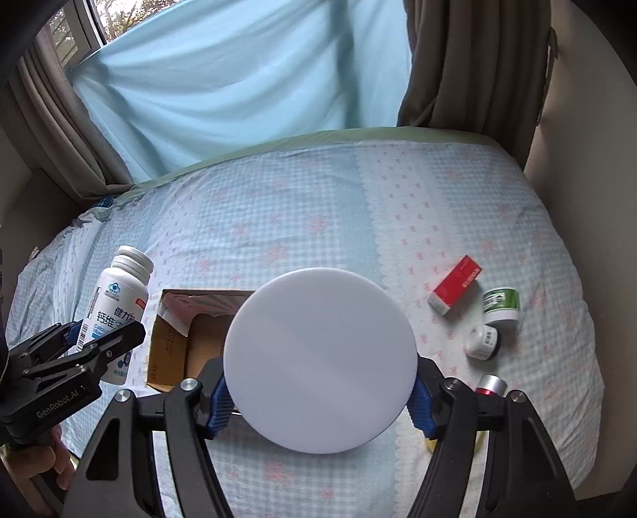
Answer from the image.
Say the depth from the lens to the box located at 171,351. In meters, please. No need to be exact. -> About 0.37 meters.
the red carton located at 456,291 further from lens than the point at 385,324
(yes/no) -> Yes.
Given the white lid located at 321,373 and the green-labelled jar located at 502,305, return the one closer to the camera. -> The white lid, it seems.
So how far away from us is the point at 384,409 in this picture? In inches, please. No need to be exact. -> It's roughly 3 inches from the lens.
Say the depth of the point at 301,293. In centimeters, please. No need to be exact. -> 8 centimeters or so.
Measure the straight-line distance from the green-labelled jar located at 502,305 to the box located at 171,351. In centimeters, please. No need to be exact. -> I get 57 centimeters.
